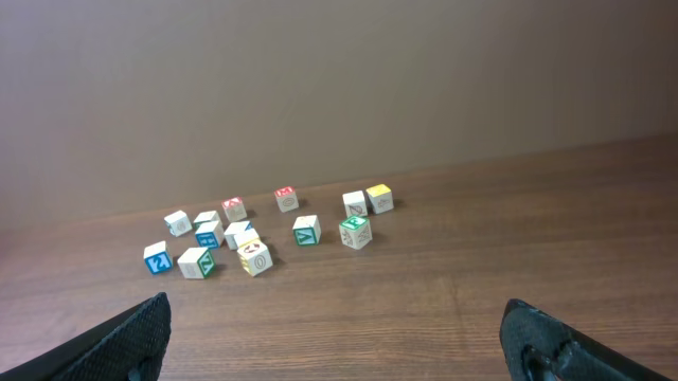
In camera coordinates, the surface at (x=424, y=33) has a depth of 20.3 inches.
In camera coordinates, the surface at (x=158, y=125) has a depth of 24.4 inches.
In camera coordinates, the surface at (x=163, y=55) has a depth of 22.1 inches.
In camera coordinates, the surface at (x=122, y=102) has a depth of 23.8 inches.
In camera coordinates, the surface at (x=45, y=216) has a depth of 28.9 inches.
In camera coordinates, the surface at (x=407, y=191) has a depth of 21.9 inches.
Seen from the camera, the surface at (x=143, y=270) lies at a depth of 19.5 inches.
